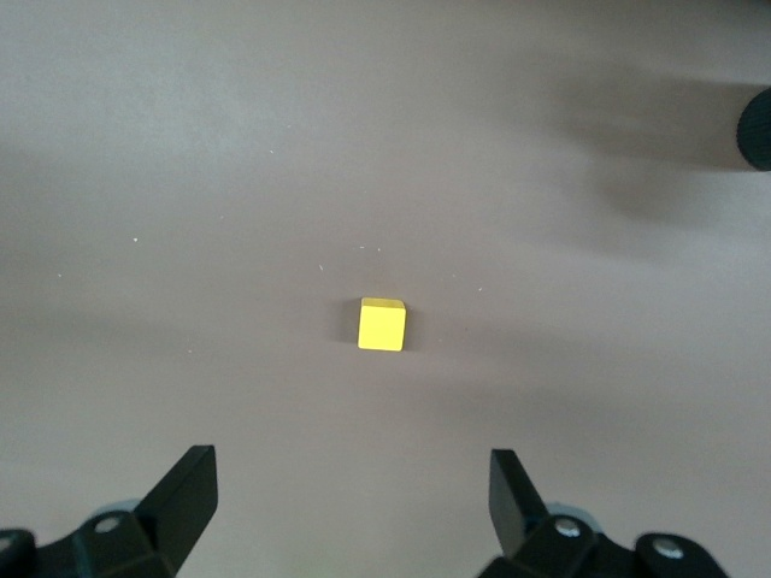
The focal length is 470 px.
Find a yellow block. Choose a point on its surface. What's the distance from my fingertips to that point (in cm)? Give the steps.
Where the fingertips would meet: at (357, 460), depth: about 16.4 cm
Yellow block: at (383, 316), depth: about 51.8 cm
Ahead = object depth - fingertip depth = 51.8 - 16.4 = 35.4 cm
Right of the fingertips: about 0.5 cm
Down from the fingertips: about -3.2 cm
Total distance = sqrt(ahead^2 + right^2 + down^2) = sqrt(35.4^2 + 0.5^2 + (-3.2)^2) = 35.5 cm
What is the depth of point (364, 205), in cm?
54.4
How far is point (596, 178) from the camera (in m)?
0.543
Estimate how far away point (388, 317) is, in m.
0.518
